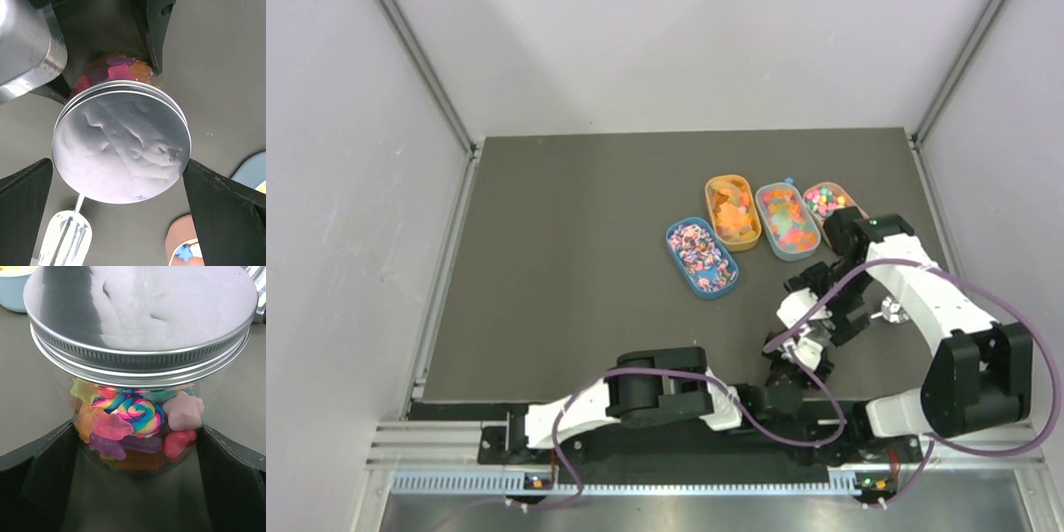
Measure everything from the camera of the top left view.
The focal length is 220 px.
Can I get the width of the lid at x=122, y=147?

3.1 inches

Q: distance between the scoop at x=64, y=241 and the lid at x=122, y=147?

8.8 inches

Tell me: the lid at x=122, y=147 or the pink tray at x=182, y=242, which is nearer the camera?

the lid

